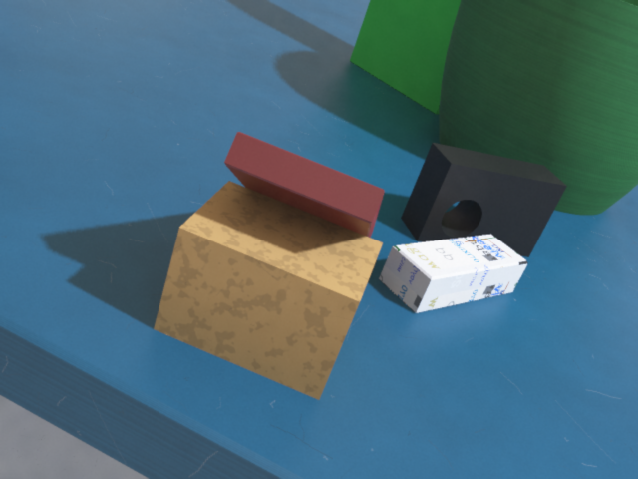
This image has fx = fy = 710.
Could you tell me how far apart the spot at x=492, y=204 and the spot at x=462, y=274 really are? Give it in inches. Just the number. 2.7
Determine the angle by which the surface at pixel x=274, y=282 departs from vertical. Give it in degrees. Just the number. 0
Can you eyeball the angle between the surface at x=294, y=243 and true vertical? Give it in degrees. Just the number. 90
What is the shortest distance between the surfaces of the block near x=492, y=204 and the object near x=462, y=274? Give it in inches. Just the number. 0.6
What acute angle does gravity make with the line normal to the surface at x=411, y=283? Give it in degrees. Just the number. 90
